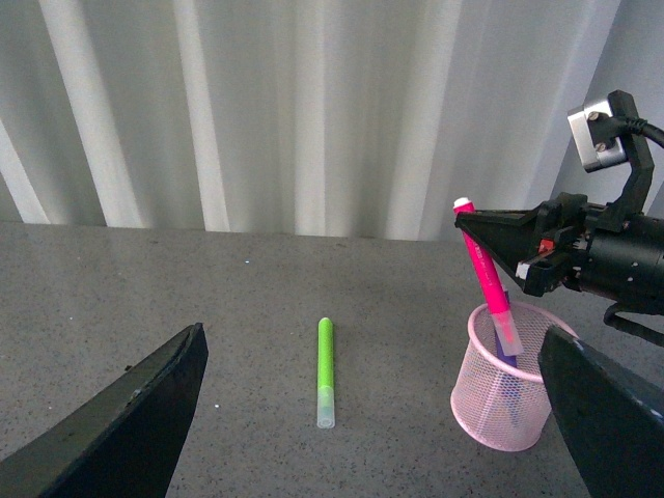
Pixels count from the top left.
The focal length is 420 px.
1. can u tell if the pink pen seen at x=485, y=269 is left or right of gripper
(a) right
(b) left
a
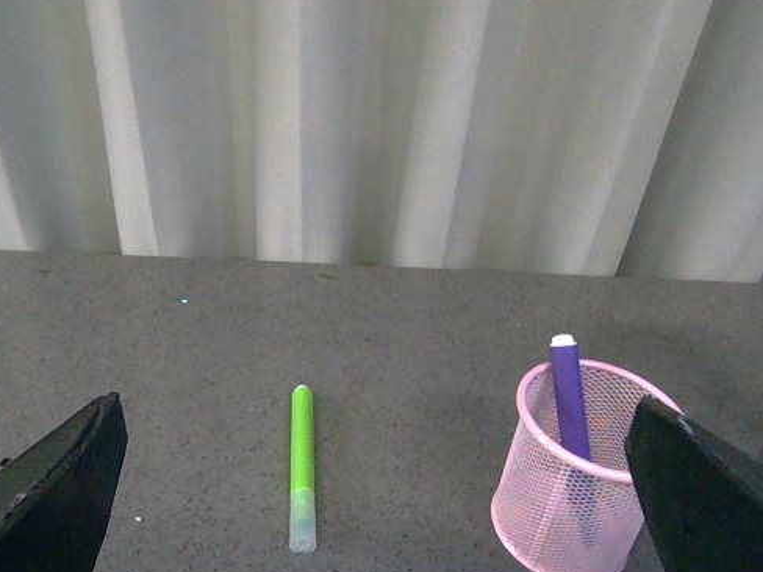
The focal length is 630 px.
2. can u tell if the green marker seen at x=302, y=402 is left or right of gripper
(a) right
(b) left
b
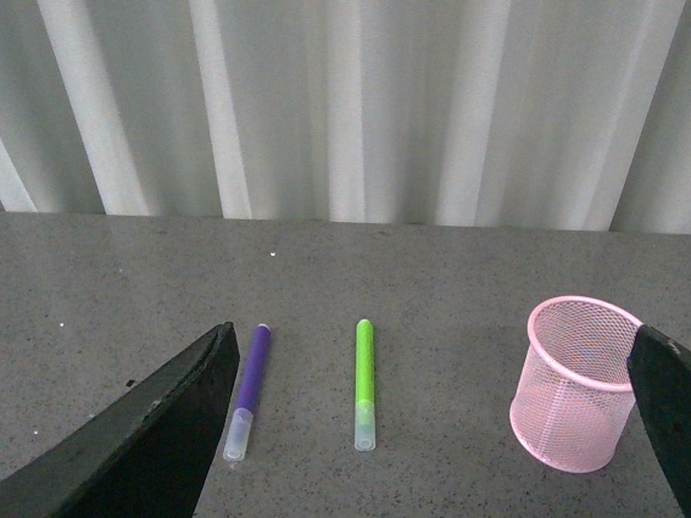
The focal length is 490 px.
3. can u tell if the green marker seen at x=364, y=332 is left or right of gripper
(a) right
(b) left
b
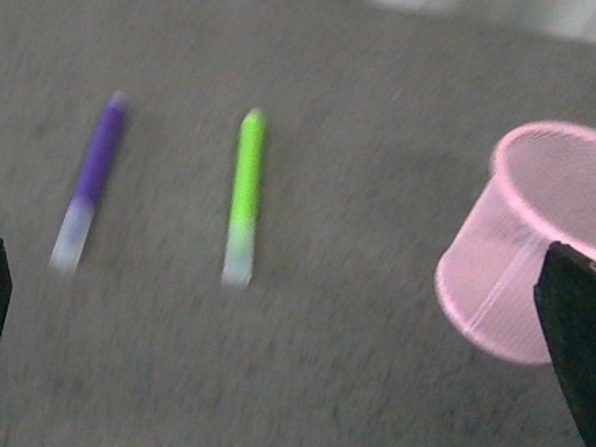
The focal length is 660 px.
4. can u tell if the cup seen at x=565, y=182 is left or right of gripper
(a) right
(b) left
a
